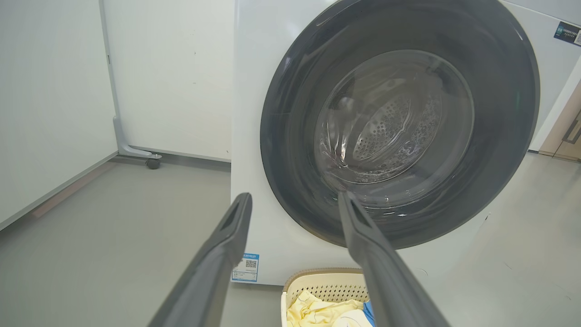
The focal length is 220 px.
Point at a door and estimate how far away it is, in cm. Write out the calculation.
Location: (499, 150)
Edge pixels: (260, 124), (535, 124)
Size in the image = 535 - 260 = 275 px
True size ≈ 39.6 cm
Depth = focal length × true size / size in the image = 220 × 39.6 / 275 = 31.7 cm
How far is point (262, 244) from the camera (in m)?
0.469
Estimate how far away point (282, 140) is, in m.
0.349
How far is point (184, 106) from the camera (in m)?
0.914
